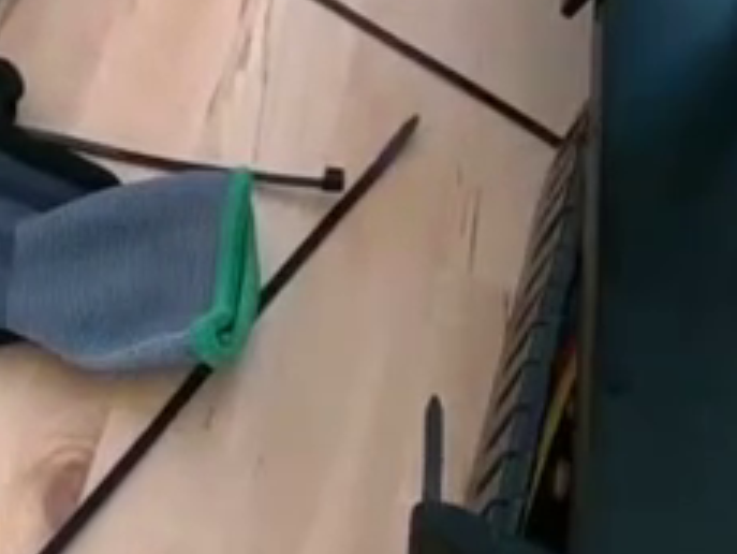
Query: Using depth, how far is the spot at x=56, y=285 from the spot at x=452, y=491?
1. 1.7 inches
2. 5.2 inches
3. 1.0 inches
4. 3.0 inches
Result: 2
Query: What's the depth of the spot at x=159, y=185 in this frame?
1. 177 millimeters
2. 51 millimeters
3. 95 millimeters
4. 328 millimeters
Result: 4
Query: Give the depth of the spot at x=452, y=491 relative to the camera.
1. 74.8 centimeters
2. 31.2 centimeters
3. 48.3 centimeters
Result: 2
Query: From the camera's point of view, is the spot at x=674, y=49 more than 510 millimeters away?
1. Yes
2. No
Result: 2
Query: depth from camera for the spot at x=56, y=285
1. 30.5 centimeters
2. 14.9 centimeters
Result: 1
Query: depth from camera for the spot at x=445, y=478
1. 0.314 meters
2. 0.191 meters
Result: 1
